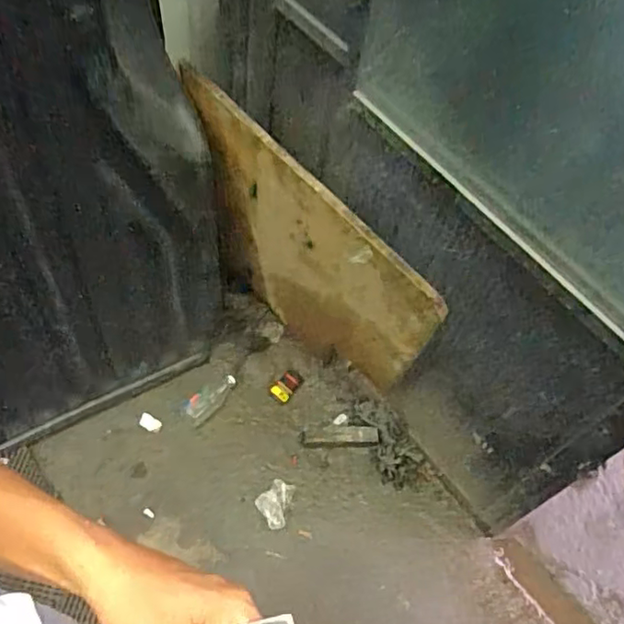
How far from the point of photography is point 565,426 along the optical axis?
1153 millimetres

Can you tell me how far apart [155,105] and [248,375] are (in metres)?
0.781

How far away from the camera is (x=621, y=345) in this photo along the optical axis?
99.1cm

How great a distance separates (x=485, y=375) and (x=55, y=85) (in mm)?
972

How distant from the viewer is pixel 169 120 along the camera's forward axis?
1.220 meters

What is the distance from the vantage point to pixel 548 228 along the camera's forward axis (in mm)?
1040

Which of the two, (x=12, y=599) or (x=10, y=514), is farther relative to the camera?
(x=12, y=599)

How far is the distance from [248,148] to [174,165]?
150mm

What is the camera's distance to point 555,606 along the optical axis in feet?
4.791

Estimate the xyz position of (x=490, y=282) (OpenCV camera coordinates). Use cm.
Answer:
(32.9, -4.2, 118.5)

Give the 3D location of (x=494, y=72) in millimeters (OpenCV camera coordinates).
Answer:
(280, -359, 1030)

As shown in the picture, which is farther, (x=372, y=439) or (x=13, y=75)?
(x=372, y=439)

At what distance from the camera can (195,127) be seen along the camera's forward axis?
49.04 inches

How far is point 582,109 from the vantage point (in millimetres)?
972

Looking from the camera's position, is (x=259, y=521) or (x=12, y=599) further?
(x=259, y=521)

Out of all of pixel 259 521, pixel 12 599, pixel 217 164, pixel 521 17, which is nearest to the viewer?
pixel 12 599

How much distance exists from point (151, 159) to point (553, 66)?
719mm

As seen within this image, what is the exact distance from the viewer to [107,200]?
4.083 feet

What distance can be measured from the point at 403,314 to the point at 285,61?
0.664 metres

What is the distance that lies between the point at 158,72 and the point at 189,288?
594 millimetres

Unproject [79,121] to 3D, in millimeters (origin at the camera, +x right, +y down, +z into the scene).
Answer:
(-415, -323, 1126)

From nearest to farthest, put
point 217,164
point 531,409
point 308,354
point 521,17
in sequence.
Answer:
point 521,17, point 531,409, point 217,164, point 308,354

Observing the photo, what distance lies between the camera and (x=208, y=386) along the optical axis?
5.519 ft
